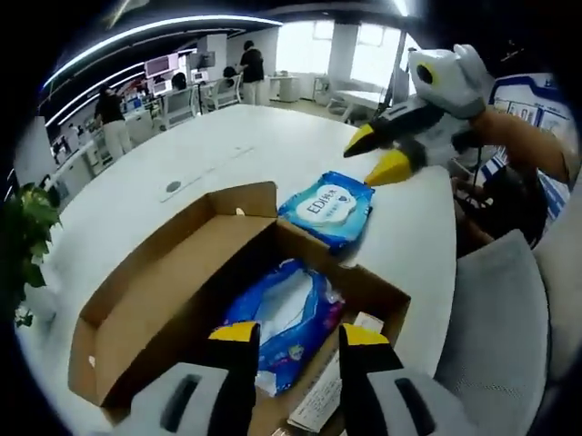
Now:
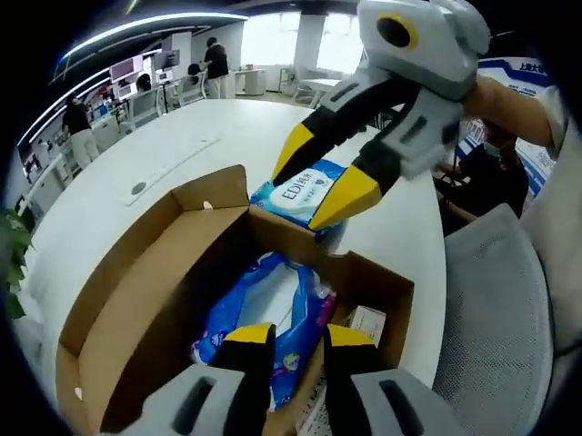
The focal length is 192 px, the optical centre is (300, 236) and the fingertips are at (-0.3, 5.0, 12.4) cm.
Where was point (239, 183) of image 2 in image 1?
[270, 197]
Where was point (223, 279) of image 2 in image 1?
[247, 277]
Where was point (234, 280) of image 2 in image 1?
[256, 279]
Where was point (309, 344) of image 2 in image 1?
[315, 340]
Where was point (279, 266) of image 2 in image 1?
[297, 271]
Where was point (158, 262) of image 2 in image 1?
[189, 257]
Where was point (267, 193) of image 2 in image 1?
[294, 206]
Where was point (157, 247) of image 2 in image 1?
[189, 243]
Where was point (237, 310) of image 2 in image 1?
[256, 305]
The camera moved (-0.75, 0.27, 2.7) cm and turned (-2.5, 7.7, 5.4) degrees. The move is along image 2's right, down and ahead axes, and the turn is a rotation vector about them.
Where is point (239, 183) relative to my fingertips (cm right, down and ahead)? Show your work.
Same point in image 1: (270, 197)
Lens distortion: small
With the camera's turn undone = (270, 197) rotated by (2.5, -7.7, -5.4) degrees = (238, 191)
Shift in y = 191 - 183 = 8 px, too small to triangulate
Depth by eye ≈ 15.9 cm
Right of the camera ≈ -5.4 cm
Down from the camera ≈ -4.6 cm
From the fingertips = (right, down, depth) - fingertips = (-5.4, -4.6, 15.9) - (-0.3, 5.0, 12.4) = (-5.1, -9.6, 3.5) cm
Between the fingers? no
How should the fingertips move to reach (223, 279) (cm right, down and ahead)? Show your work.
Same point in image 1: (247, 277)
Lens distortion: small
With the camera's turn undone = (247, 277) rotated by (2.5, -7.7, -5.4) degrees = (223, 276)
Shift in y = 276 - 279 = -3 px, too small to triangulate
Depth by eye ≈ 15.2 cm
Right of the camera ≈ -6.6 cm
Down from the camera ≈ 3.7 cm
From the fingertips = (right, down, depth) - fingertips = (-6.6, 3.7, 15.2) - (-0.3, 5.0, 12.4) = (-6.3, -1.3, 2.8) cm
Between the fingers? no
